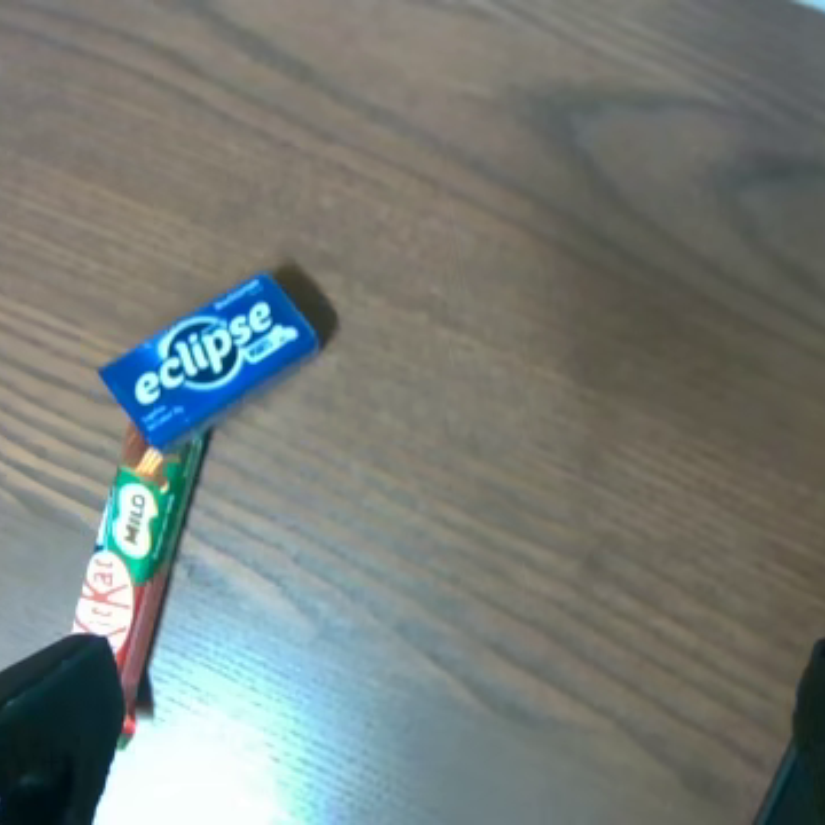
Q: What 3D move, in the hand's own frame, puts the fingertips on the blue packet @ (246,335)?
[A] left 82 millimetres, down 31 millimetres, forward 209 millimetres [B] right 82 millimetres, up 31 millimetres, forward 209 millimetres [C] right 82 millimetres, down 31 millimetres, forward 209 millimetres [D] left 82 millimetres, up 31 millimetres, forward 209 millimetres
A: A
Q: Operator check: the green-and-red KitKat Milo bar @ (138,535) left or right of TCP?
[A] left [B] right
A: A
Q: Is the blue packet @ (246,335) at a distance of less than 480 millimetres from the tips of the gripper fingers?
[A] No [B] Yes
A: B
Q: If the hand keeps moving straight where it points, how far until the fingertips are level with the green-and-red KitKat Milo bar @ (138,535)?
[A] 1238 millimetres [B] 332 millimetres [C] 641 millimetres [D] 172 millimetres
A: D
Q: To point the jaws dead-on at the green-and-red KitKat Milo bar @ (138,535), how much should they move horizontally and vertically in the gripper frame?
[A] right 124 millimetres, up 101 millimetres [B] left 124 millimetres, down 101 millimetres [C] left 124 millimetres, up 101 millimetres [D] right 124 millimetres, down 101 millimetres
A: B
